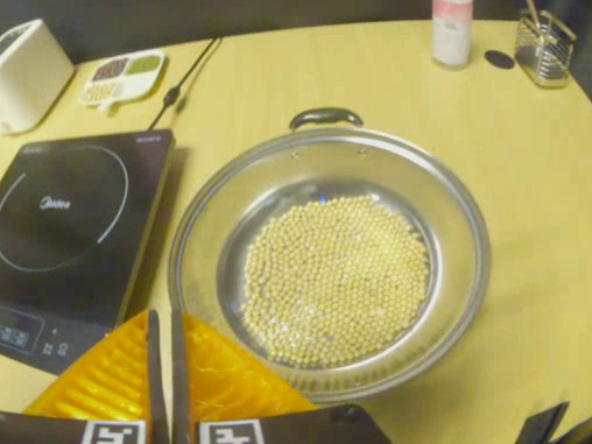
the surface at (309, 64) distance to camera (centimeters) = 56.4
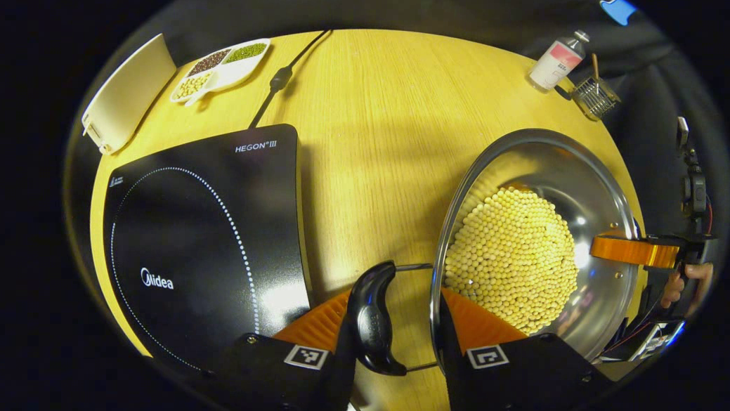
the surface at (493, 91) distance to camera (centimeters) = 25.3
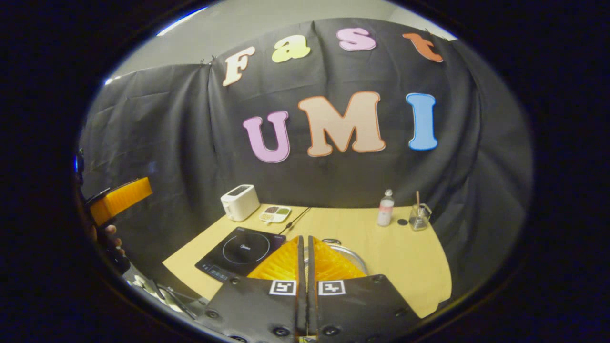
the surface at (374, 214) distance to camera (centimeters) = 71.8
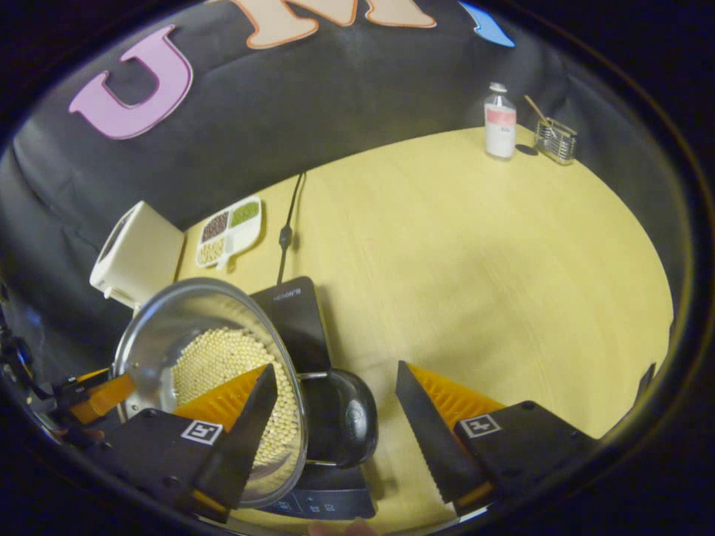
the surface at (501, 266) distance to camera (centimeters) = 26.6
